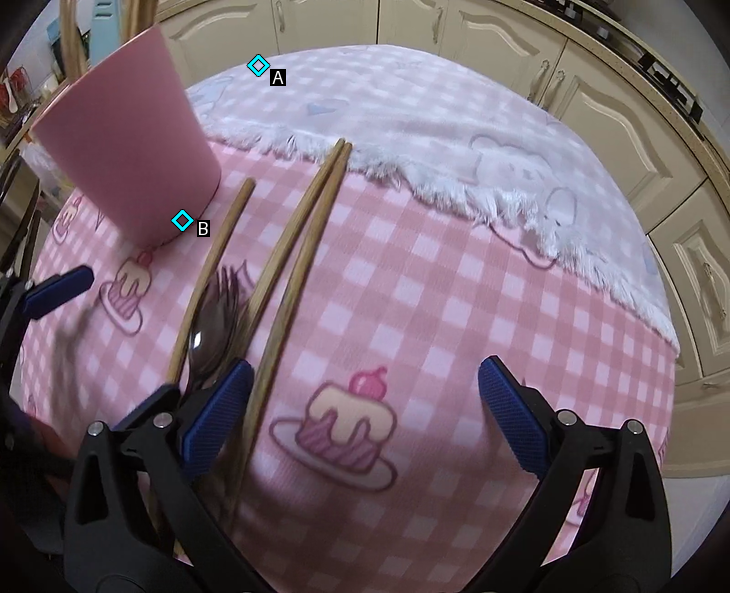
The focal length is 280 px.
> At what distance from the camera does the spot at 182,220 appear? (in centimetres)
13.1 centimetres.
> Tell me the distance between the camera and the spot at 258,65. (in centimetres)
21.8 centimetres.
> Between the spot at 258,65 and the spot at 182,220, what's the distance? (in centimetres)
21.5 centimetres.
